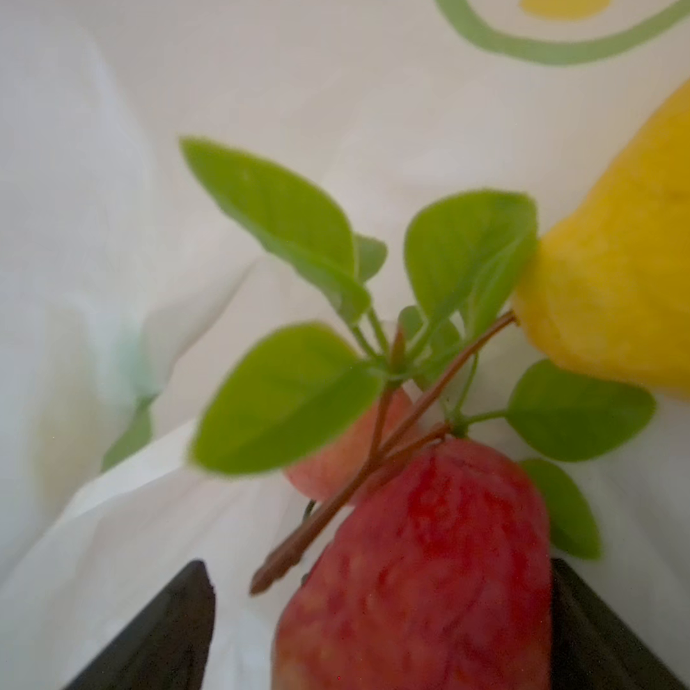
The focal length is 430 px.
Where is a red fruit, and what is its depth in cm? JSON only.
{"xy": [415, 621], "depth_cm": 6.8}
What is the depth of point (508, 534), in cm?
7.7
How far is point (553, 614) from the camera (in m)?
0.09
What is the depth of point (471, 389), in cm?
12.3
